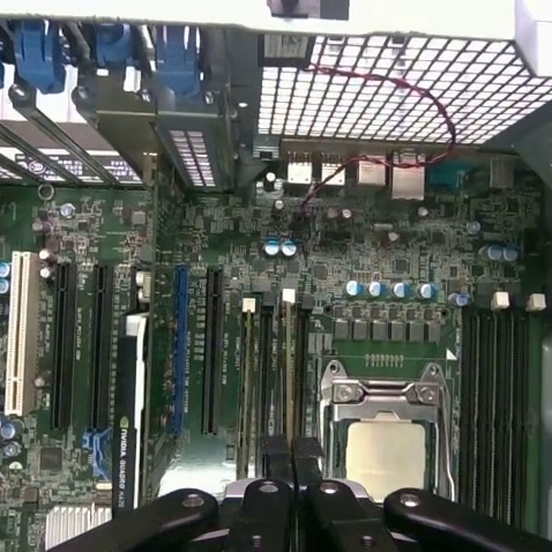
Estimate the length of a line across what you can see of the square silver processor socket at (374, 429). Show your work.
Actual size ≈ 7.2 cm
Edges: (320, 430), (449, 428)
Apparent size = √((449 - 320)² + (430 - 428)²) = 129 px
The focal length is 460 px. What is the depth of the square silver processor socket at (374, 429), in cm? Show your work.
Depth = focal length × actual size / apparent size = 460 × 7.2 / 129 = 25.7 cm
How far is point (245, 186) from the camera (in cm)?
25.8
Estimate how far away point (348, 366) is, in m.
0.256
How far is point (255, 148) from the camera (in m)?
0.232
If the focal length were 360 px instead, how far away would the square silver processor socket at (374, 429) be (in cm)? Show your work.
Depth = focal length × actual size / apparent size = 360 × 7.2 / 129 = 20.1 cm
